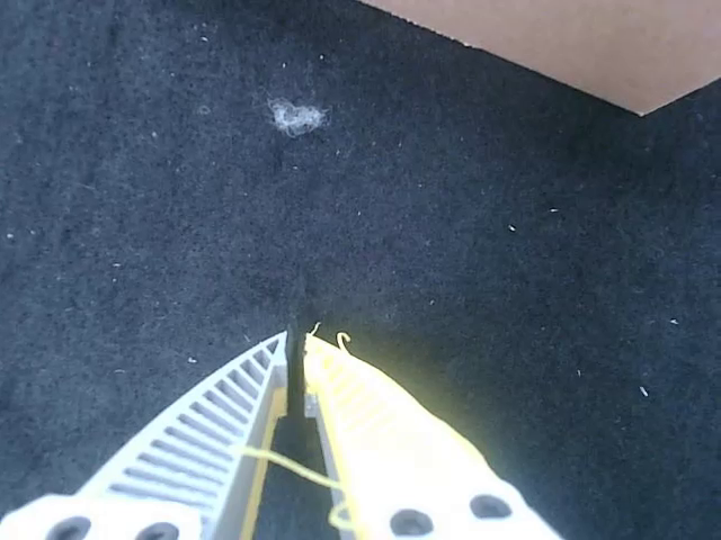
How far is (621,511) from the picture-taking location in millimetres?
129

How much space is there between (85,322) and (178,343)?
0.023 m

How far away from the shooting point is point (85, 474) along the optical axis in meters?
0.122

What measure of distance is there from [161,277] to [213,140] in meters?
0.036

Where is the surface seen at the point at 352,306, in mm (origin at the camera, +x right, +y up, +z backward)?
(1, -11, -127)

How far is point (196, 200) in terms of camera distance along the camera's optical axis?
127 mm

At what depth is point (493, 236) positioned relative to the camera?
0.130 m

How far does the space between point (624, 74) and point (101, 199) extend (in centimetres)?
13.4

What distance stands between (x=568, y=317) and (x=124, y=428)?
0.113m

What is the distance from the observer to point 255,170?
0.421 feet

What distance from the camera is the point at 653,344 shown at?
0.132 metres

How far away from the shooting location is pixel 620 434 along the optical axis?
0.130 m

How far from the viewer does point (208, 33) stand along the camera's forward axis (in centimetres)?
12.9

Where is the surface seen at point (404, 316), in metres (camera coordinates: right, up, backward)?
(0.015, -0.013, -0.128)

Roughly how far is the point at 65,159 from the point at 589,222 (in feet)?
0.436

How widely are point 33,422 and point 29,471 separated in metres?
0.012

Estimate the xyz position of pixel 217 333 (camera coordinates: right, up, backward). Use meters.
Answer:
(-0.031, -0.017, -0.125)

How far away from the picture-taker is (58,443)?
12.2 centimetres
